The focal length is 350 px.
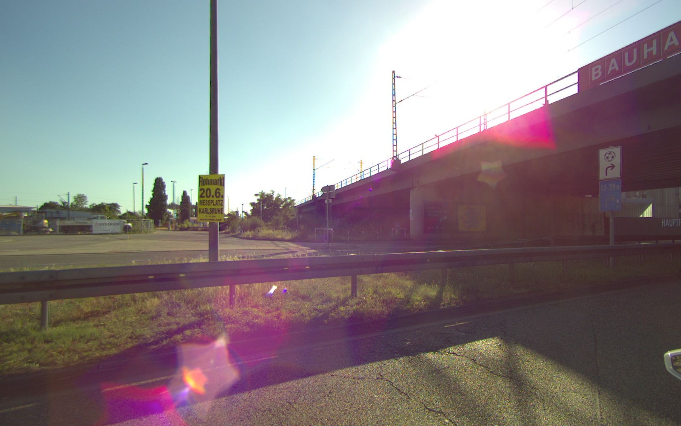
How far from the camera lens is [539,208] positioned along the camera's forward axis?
38879 mm

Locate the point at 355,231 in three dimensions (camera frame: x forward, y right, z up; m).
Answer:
(32.75, 1.21, -1.46)

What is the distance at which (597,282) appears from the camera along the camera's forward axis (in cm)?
770

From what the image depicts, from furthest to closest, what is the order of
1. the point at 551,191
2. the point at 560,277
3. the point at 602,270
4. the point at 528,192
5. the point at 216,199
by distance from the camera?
1. the point at 551,191
2. the point at 528,192
3. the point at 602,270
4. the point at 560,277
5. the point at 216,199

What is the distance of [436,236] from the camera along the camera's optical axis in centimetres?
2870

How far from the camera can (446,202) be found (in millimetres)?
33789

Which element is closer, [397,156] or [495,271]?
[495,271]

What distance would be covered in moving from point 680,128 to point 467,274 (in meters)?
12.7

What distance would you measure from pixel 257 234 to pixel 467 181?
20.0 metres

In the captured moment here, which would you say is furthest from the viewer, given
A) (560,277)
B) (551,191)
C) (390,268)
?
(551,191)

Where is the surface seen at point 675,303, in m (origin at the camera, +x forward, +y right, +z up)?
(6.37, 6.06, -1.54)

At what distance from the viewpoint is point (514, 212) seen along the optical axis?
37421 mm

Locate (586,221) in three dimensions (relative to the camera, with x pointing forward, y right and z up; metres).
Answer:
(42.12, 29.40, -0.66)

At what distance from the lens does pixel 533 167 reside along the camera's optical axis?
2395cm

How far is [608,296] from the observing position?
682 centimetres

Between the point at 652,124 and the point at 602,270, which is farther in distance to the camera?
the point at 652,124

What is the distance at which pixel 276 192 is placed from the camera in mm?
59149

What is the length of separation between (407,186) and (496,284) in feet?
101

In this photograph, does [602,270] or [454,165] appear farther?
[454,165]

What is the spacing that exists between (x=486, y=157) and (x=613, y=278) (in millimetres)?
16698

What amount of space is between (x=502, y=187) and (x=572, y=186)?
26.3 ft

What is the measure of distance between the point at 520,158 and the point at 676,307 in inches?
615

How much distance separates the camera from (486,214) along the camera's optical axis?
117ft
